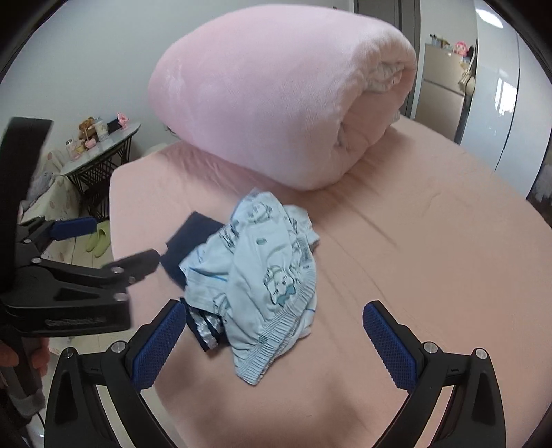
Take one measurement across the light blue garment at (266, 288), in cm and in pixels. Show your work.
Physical span ≈ 15.0 cm
Edges: (215, 233), (309, 333)
Apparent span = √((309 − 215)² + (333 − 233)²) = 137 px
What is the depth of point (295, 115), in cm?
23.3
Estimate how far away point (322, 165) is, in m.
0.304
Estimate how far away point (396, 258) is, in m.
0.276
